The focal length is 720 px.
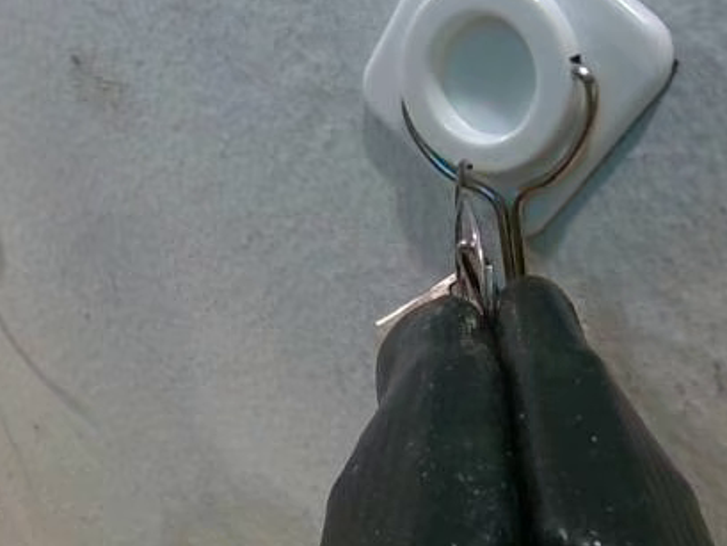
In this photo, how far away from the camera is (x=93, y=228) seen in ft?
0.66

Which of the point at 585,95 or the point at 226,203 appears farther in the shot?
the point at 226,203

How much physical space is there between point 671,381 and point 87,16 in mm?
147

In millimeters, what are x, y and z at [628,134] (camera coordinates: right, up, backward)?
(37, 20, -98)

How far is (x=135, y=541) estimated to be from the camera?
25.4cm

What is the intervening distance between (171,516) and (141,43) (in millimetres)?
143

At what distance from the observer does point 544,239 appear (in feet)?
0.37

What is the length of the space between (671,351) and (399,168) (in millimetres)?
54

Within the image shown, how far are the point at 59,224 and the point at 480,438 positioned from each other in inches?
6.96

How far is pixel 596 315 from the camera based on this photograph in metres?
0.11

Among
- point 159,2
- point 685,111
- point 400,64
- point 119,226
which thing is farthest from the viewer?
point 119,226

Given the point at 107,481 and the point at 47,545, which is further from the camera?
the point at 47,545

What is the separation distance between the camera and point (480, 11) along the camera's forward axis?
0.10 meters

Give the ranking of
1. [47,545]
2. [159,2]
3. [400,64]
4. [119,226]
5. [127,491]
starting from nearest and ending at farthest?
1. [400,64]
2. [159,2]
3. [119,226]
4. [127,491]
5. [47,545]

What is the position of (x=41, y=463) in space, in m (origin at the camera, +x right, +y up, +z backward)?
(-0.119, -0.071, -0.282)

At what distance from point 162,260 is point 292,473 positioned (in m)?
0.06

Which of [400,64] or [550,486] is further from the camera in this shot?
[400,64]

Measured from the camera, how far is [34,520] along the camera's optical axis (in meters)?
0.31

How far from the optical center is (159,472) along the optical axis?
225 millimetres

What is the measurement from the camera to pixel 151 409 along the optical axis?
21.5cm

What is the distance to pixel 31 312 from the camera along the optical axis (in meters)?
0.24

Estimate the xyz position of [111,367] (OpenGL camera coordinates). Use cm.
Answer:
(-7.4, -2.8, -22.1)

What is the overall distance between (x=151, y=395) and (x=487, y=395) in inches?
6.19
